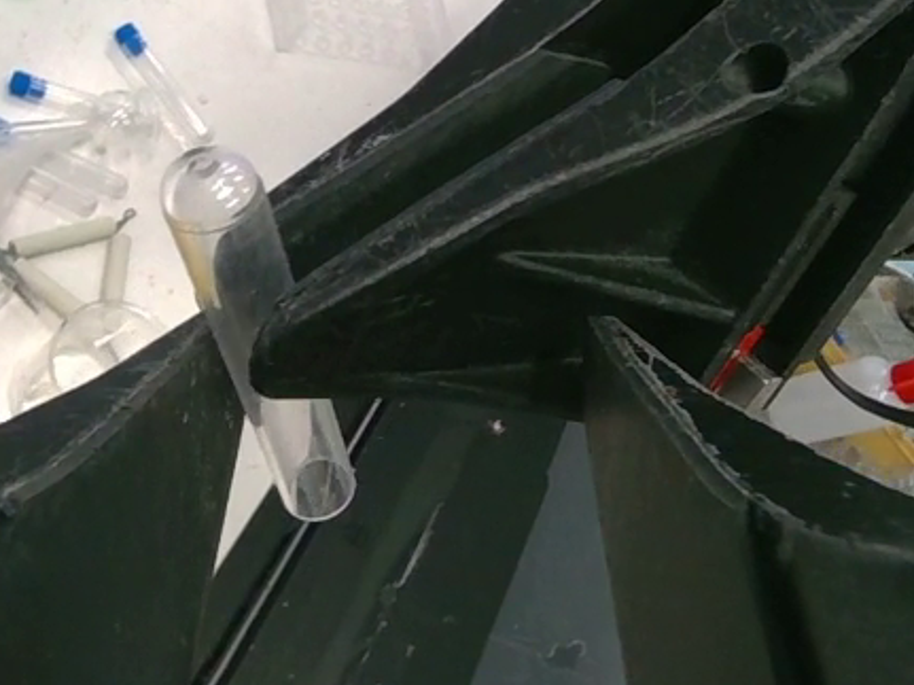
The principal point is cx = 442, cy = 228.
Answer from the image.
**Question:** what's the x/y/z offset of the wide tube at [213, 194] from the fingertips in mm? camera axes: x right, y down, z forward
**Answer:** (-22, -21, -43)

